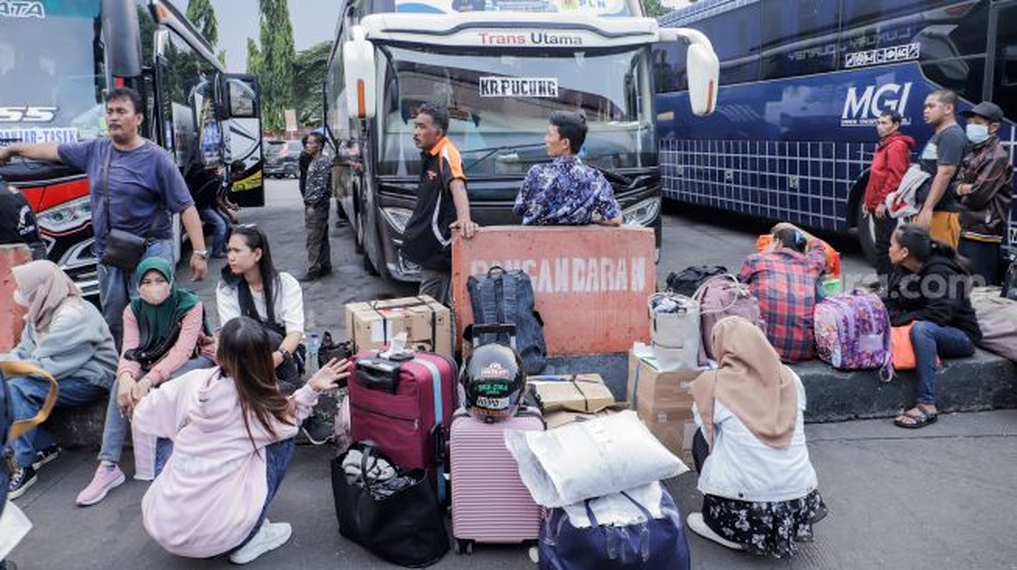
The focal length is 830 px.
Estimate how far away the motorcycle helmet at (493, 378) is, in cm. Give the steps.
Edge pixels: (493, 343), (493, 422)
Actual span ≈ 34.3 cm
Apparent span = 422 - 343 = 79 px
Depth = focal length * actual span / apparent span = 830 * 34.3 / 79 = 360.4 cm
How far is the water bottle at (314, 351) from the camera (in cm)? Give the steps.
Edge pixels: (314, 330), (311, 373)
Actual span ≈ 28.9 cm
Apparent span = sqrt((314 - 311)^2 + (373 - 330)^2) = 43 px
Depth = focal length * actual span / apparent span = 830 * 28.9 / 43 = 557.8 cm
